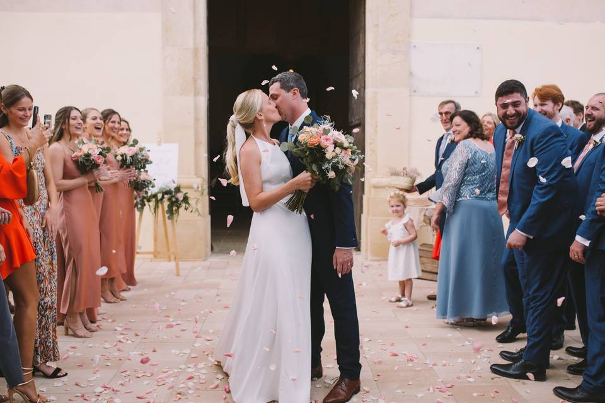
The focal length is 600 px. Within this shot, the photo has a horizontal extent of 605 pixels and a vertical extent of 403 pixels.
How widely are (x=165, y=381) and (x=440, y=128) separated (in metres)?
6.13

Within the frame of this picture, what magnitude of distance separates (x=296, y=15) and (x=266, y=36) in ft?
2.62

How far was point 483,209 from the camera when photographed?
18.6 ft

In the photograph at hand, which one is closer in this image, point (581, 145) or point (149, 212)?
point (581, 145)

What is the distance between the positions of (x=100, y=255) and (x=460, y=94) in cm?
569

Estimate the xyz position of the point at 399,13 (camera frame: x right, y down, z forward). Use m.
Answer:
(1.45, -2.80, 8.91)

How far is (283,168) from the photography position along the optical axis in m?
3.90

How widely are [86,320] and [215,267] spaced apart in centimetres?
314

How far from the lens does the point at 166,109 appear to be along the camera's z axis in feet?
29.3

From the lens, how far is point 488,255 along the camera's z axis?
568 cm

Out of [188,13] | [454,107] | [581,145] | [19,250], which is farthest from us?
[188,13]

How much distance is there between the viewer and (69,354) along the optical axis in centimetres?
494

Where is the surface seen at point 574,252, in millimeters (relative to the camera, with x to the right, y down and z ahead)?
(1799, 336, 3961)

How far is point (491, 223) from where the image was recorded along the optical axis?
18.7 feet

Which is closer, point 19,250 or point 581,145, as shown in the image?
point 19,250

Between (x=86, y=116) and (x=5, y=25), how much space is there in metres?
3.82

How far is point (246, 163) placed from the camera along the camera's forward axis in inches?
150

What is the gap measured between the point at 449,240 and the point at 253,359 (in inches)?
106

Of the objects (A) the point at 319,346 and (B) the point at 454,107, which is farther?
(B) the point at 454,107

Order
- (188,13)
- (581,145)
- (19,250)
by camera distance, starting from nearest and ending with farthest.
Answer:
(19,250)
(581,145)
(188,13)

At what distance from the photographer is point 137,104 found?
902cm

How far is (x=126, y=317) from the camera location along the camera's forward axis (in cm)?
615

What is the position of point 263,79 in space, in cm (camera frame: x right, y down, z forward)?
(-113, -349, 1714)
